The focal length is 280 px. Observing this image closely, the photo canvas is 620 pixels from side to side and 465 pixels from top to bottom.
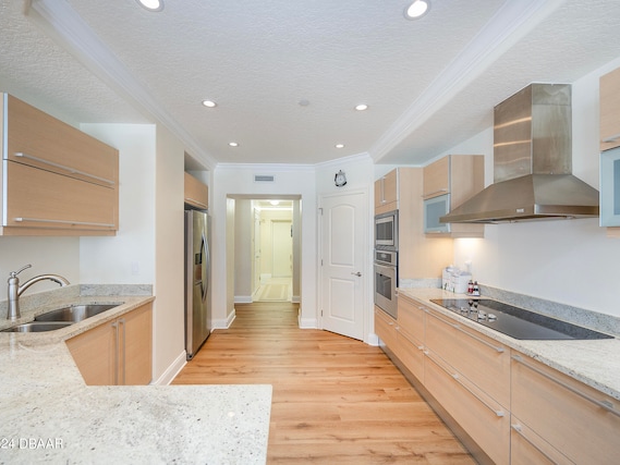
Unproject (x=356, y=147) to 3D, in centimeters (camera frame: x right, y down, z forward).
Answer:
(61, -108, 352)

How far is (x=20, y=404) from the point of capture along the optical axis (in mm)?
835

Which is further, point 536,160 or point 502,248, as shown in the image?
point 502,248

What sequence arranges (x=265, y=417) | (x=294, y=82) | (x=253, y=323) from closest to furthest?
(x=265, y=417) → (x=294, y=82) → (x=253, y=323)

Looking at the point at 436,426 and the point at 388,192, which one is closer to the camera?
the point at 436,426

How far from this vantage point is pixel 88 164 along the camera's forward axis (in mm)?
2110

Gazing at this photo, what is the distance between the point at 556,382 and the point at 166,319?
114 inches

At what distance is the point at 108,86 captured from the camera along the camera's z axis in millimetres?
1911

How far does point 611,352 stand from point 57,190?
314cm

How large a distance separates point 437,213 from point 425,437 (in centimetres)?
185

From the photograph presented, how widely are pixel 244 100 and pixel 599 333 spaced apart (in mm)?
2834

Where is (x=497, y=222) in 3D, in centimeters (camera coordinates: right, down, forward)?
(152, -8, 218)

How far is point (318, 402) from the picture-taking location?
7.88 feet

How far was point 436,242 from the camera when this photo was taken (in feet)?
9.72

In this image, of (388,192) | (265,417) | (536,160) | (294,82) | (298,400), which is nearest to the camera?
(265,417)

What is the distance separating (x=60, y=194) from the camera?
187cm

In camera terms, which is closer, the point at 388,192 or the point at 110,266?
the point at 110,266

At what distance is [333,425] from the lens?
2.12m

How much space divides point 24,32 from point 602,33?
2.79 m

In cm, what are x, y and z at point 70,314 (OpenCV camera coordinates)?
(-176, 60, 216)

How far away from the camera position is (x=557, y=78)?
1657 mm

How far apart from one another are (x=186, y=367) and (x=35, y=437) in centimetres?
268

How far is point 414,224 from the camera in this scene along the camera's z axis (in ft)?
9.68
